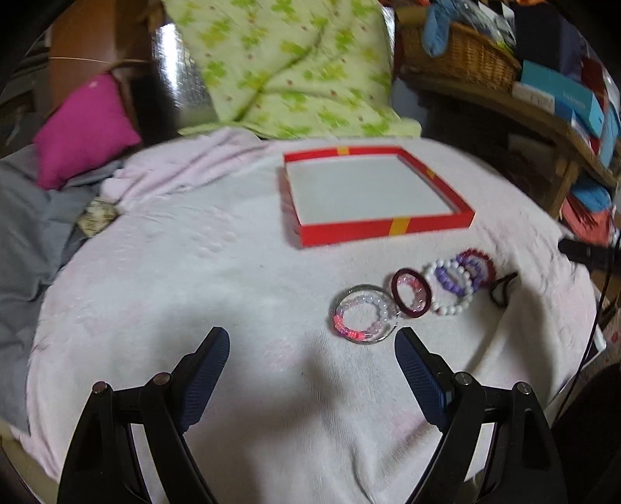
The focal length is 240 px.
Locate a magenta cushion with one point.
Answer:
(83,127)

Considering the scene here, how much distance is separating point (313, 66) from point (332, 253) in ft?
2.787

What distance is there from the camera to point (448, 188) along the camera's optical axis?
0.346 metres

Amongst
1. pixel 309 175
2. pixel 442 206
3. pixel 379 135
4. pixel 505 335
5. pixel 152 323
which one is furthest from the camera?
pixel 379 135

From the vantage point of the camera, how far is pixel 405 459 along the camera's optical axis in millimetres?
136

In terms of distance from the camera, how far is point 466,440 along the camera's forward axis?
0.136 feet

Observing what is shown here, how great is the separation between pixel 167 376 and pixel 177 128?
3.620 feet

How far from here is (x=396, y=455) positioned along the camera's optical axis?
139 mm

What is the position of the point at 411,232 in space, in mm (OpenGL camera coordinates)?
(139, 47, -303)

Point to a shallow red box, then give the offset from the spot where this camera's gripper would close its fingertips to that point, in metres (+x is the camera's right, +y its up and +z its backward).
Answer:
[387,228], offset (0.100, 0.082, -0.162)

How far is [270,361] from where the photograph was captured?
0.664 ft

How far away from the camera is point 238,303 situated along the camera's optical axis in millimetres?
248

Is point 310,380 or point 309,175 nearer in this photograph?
point 310,380

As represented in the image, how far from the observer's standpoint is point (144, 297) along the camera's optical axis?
0.255 m

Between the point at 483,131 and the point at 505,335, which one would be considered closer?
the point at 505,335

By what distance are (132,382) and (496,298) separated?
0.429m

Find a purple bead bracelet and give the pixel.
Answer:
[450,280]

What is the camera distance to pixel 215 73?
24.67 inches

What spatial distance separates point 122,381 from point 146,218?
1.126 ft

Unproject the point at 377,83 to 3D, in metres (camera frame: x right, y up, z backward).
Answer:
(0.272, 0.739, -0.726)

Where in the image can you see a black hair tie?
[502,288]

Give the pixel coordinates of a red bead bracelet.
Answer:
[486,261]

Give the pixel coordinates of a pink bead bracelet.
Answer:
(365, 318)
